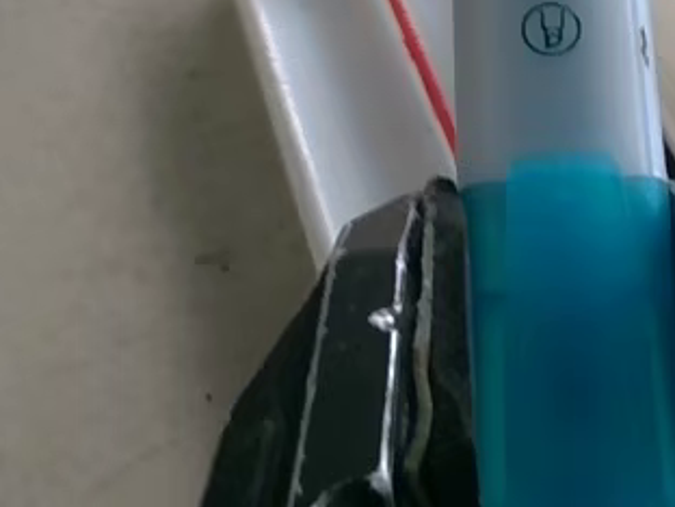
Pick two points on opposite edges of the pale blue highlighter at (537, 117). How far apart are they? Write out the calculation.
True size ≈ 2.2 cm
Edges: (459, 125), (657, 105)
Size in pixels = sqrt((657 - 459)^2 + (125 - 105)^2) = 199 px
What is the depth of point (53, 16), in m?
0.223
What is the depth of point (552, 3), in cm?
9.8
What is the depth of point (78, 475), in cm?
16.9
